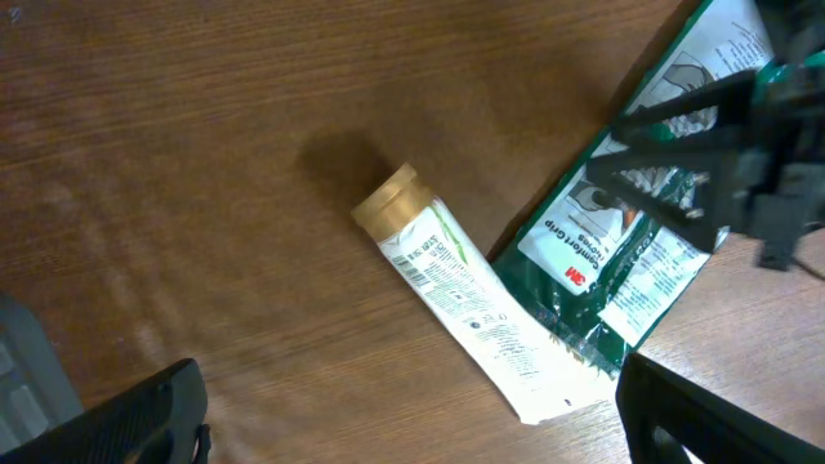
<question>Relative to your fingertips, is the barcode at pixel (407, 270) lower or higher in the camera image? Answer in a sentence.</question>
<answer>The barcode at pixel (407, 270) is higher in the camera image.</answer>
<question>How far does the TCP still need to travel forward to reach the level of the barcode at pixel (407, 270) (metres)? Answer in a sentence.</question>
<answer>The along-axis distance from the fingertips to the barcode at pixel (407, 270) works out to 0.147 m.</answer>
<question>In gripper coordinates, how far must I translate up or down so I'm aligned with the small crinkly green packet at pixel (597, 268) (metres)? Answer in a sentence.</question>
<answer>The gripper's vertical error to the small crinkly green packet at pixel (597, 268), expressed in its own frame, is 0.085 m down.</answer>
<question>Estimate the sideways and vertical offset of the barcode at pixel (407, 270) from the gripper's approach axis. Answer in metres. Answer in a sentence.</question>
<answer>To line the gripper up with the barcode at pixel (407, 270) in its own frame, it should move 0.003 m left and 0.059 m down.</answer>
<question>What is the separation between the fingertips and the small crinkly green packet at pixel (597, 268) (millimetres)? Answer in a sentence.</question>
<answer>From the fingertips, the distance to the small crinkly green packet at pixel (597, 268) comes to 249 mm.</answer>
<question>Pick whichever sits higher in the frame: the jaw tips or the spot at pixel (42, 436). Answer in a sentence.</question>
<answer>The jaw tips are higher in the frame.</answer>
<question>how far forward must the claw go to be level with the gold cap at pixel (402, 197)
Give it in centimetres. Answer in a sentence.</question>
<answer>The gripper's remaining advance to be level with the gold cap at pixel (402, 197) is 15.3 cm.</answer>
